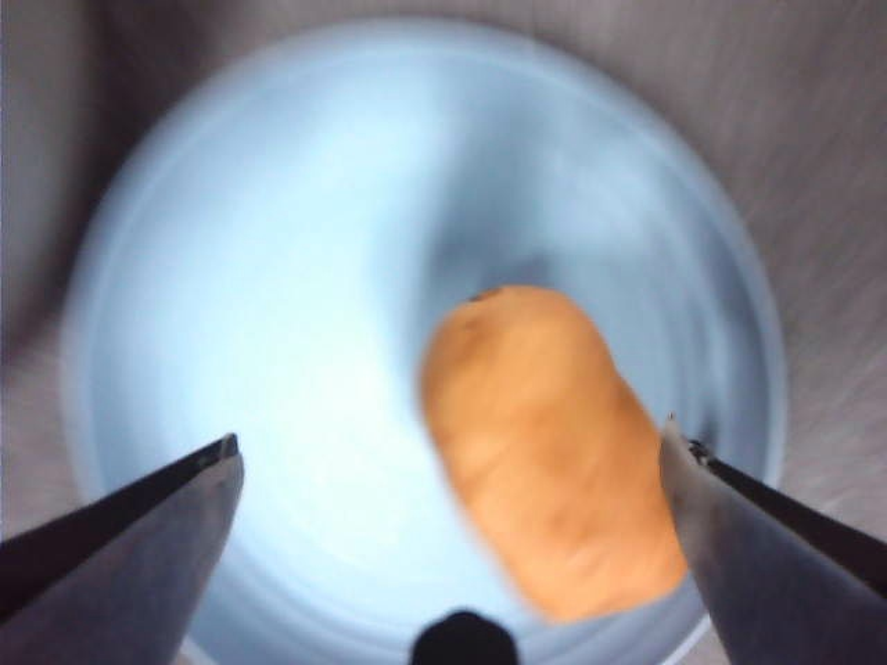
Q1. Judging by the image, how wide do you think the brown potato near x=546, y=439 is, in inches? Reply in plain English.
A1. A gripper closing on the brown potato near x=546, y=439 needs an opening of about 2.0 in.

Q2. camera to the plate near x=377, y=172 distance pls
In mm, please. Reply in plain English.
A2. The plate near x=377, y=172 sits 192 mm from the camera.

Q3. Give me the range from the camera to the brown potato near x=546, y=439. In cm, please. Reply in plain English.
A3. The depth of the brown potato near x=546, y=439 is 15.0 cm.

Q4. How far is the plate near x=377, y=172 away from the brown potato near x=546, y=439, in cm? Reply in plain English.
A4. distance from the plate near x=377, y=172 to the brown potato near x=546, y=439 is roughly 9.7 cm

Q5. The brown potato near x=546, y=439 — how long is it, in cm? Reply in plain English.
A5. The overall length of the brown potato near x=546, y=439 works out to 8.7 cm.

